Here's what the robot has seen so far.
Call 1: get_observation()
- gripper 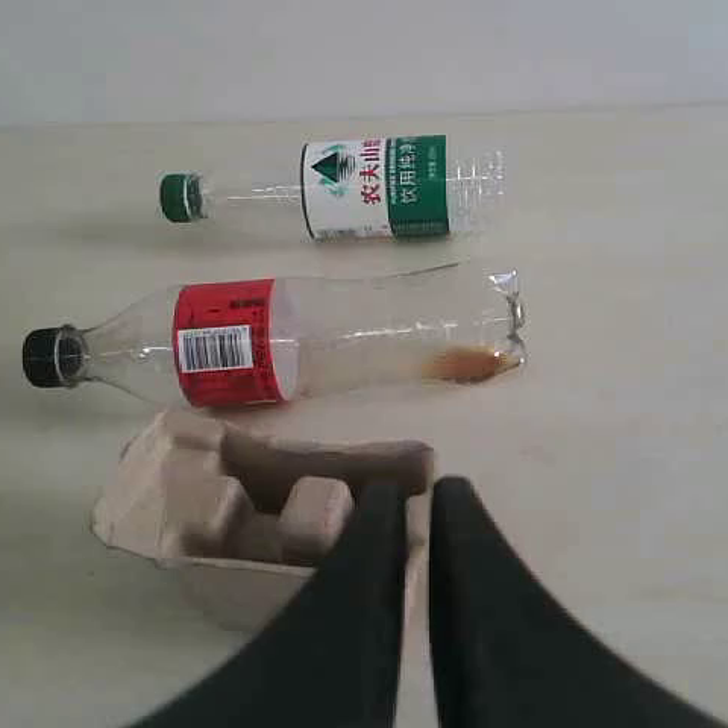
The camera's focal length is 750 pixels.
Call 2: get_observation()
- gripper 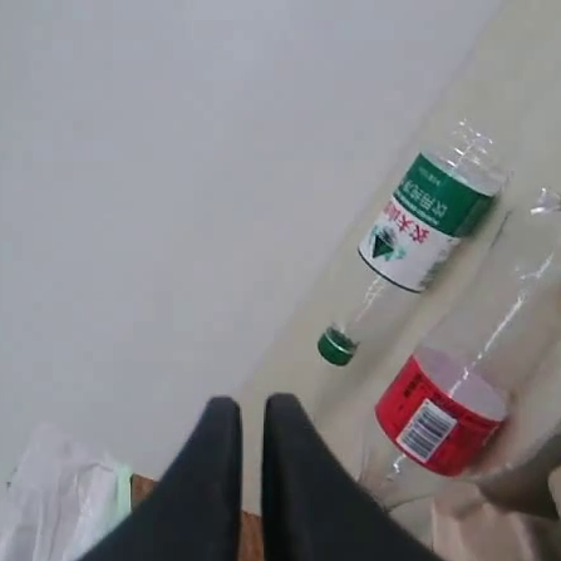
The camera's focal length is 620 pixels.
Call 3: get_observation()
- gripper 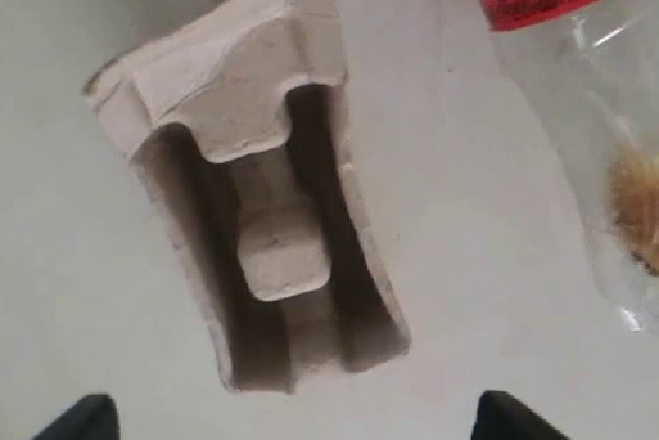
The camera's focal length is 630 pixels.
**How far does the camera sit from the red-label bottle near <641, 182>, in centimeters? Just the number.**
23.4

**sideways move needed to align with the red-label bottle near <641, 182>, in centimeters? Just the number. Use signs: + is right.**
+12.7

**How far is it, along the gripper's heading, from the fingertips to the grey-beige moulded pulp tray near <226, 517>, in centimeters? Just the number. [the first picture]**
14.2

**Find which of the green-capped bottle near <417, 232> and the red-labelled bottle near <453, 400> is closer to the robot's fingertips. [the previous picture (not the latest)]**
red-labelled bottle

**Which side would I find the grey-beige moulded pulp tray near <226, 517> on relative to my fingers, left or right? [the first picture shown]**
left

